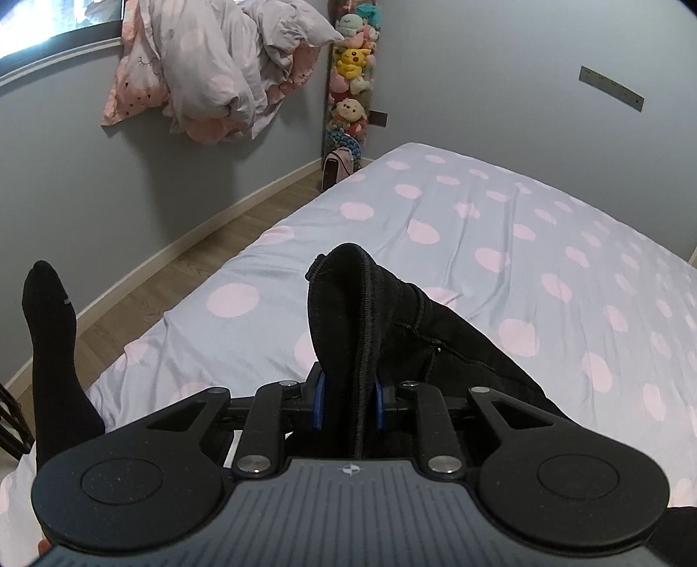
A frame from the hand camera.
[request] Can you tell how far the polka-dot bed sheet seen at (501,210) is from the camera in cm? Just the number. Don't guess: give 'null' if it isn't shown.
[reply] 70.3
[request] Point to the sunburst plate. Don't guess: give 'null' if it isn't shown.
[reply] null
